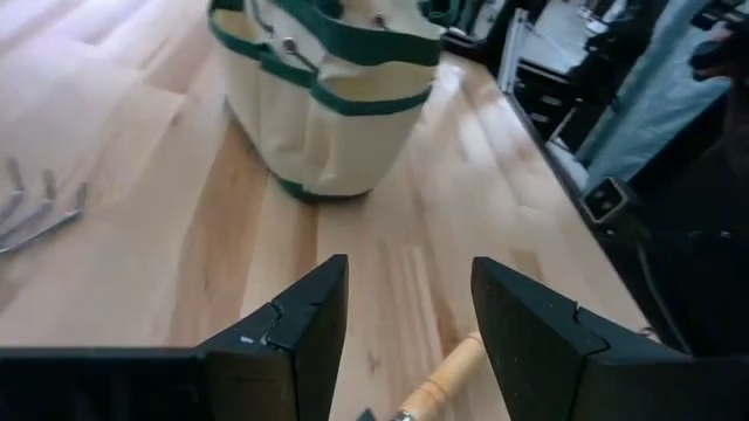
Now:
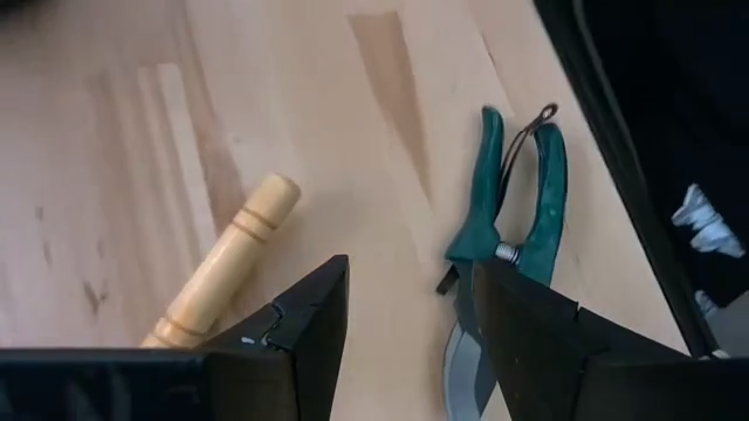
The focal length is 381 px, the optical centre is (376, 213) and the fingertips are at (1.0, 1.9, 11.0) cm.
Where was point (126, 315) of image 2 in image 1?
[390, 380]
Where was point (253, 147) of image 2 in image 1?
[460, 305]
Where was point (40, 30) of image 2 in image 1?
[361, 214]
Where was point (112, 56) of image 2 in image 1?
[389, 234]
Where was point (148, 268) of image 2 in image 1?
[402, 356]
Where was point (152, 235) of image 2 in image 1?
[406, 338]
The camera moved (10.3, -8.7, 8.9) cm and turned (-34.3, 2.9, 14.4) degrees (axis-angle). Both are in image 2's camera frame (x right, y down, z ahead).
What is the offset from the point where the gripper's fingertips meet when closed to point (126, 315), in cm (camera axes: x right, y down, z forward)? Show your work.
Same point in image 1: (390, 380)
Lens distortion: small
Corrected for the turn = (390, 380) rotated by (34.3, -2.9, -14.4) degrees = (380, 138)
Disparity in x = 380 - 126 = 254 px
Pixels from centre = 380 - 376 = 4 px
Depth = (focal length · move right - pixels from centre · move ahead) / disparity = (381 · 10.3 - 4 · 8.9) / 254 = (3924.3 - 35.6) / 254 = 3888.7 / 254 = 15.3 cm
Right of the camera ≈ -10.2 cm
Down from the camera ≈ 4.1 cm
Offset = (right, down, depth) - fingertips = (-10.2, 4.1, 15.3) - (1.0, 1.9, 11.0) = (-11.2, 2.2, 4.3) cm
Would the fingertips close on that exact spot? no
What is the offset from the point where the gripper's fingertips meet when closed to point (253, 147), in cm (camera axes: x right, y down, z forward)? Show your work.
Same point in image 1: (460, 305)
Lens distortion: small
Corrected for the turn = (460, 305) rotated by (34.3, -2.9, -14.4) degrees = (434, 48)
Disparity in x = 434 - 253 = 181 px
Pixels from centre = 434 - 376 = 58 px
Depth = (focal length · move right - pixels from centre · move ahead) / disparity = (381 · 10.3 - 58 · 8.9) / 181 = (3924.3 - 516.2) / 181 = 3408.1 / 181 = 18.8 cm
Right of the camera = (x - centre x) · depth / focal length = (253 - 376) · 18.8 / 381 = -6.1 cm
Down from the camera = (y - centre y) · depth / focal length = (147 - 213) · 18.8 / 381 = -3.3 cm
Offset = (right, down, depth) - fingertips = (-6.1, -3.3, 18.8) - (1.0, 1.9, 11.0) = (-7.1, -5.2, 7.8) cm
Would the fingertips close on that exact spot? no
